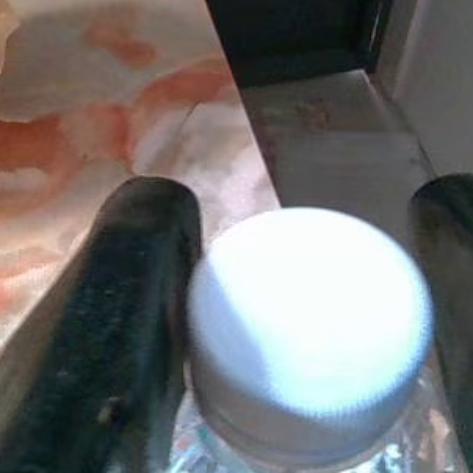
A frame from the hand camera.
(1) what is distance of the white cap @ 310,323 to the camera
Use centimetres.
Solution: 7.4 centimetres.
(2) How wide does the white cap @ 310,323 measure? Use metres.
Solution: 0.028 metres.
